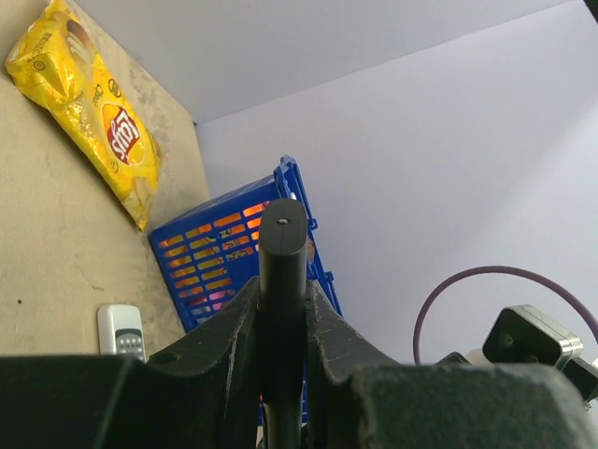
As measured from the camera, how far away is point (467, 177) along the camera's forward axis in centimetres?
78.9

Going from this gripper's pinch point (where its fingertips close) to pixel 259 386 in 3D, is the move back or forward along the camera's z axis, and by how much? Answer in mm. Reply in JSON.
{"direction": "back", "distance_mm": 27}

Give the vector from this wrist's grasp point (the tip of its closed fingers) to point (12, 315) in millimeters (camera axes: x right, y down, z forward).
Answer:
(-215, 43, 127)

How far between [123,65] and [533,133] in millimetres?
812

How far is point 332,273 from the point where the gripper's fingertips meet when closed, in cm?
63.1

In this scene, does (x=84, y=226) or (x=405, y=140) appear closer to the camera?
(x=84, y=226)

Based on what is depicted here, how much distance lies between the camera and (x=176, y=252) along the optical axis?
1.627 ft

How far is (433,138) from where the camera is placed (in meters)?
0.811

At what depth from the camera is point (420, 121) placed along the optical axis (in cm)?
82.1

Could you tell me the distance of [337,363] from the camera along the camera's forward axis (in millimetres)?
72

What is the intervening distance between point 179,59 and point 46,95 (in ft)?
1.164

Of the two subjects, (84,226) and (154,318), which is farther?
(154,318)

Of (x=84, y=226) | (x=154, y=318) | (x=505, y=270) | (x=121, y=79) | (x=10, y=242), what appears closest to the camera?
(x=10, y=242)

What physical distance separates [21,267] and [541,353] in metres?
0.382

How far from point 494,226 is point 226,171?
1.994 feet

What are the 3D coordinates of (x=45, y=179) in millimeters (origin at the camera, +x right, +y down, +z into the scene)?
(-249, -46, 345)

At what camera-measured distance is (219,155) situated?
2.844 ft

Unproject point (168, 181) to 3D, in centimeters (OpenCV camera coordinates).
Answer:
(-23.1, -7.7, 61.6)

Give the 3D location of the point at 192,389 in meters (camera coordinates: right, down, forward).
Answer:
(-0.016, 0.022, 0.050)

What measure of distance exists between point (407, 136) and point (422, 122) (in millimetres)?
46

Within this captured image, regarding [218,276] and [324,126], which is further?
[324,126]

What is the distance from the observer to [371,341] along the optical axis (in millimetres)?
777

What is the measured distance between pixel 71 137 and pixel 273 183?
22.1 cm

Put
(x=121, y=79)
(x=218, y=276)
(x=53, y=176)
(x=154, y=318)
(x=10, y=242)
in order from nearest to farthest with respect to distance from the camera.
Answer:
(x=10, y=242), (x=53, y=176), (x=154, y=318), (x=218, y=276), (x=121, y=79)

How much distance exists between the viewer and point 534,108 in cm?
78.7

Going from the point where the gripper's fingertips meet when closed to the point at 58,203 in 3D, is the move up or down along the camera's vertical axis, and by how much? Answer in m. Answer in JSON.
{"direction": "up", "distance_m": 0.048}

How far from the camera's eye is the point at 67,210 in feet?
1.191
